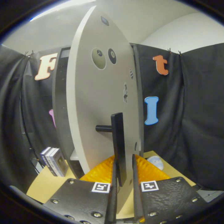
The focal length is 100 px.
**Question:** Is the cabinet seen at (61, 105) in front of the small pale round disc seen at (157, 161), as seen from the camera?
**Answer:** yep

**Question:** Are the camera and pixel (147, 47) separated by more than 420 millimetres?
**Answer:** yep

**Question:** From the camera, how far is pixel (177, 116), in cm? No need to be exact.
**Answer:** 100 centimetres

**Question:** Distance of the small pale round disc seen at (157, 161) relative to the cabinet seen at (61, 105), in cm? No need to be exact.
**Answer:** 81 centimetres

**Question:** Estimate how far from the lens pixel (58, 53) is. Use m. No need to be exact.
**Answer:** 0.38 metres

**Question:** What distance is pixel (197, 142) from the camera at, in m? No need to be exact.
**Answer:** 0.78 metres

